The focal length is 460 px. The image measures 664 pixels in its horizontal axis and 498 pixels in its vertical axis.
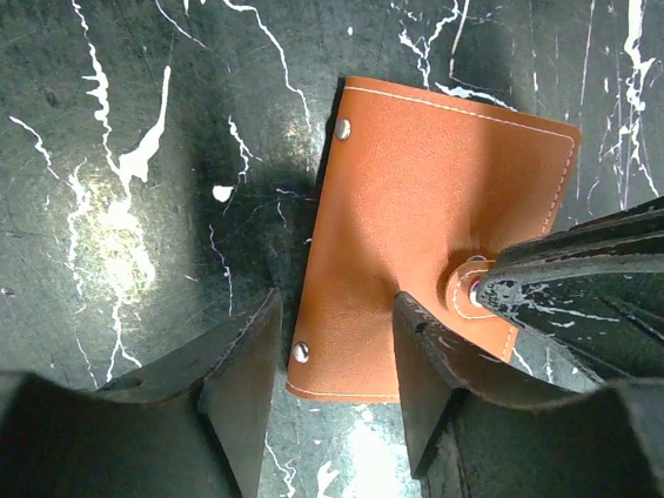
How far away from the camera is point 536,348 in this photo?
18.8 cm

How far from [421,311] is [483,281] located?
0.03 metres

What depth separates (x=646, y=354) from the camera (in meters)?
0.11

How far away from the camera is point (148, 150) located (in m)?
0.14

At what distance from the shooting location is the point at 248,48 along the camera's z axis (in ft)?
0.44

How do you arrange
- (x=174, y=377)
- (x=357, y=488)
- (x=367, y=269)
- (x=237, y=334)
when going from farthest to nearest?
1. (x=357, y=488)
2. (x=367, y=269)
3. (x=237, y=334)
4. (x=174, y=377)

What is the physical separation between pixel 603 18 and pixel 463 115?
0.07 meters

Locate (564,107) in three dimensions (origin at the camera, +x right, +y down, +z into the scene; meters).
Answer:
(0.084, -0.051, 0.163)

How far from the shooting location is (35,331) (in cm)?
14.2

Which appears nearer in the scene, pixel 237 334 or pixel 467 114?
pixel 237 334

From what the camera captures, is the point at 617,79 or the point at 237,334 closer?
the point at 237,334

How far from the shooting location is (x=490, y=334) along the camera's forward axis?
16.3 centimetres

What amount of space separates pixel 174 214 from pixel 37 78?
2.02 inches

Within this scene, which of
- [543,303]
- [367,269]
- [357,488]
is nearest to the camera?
[543,303]

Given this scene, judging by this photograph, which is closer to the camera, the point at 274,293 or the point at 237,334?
the point at 237,334

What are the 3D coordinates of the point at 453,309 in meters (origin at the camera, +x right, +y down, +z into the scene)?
(0.041, 0.020, 0.154)

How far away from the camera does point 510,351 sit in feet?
0.56

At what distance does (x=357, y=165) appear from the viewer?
137 mm

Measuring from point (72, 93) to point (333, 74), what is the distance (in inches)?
2.97

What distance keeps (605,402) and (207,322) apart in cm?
13.3

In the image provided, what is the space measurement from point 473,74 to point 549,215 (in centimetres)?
5.4

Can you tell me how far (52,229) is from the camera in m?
0.14

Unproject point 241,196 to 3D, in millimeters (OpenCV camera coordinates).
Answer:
(-29, -17, 146)
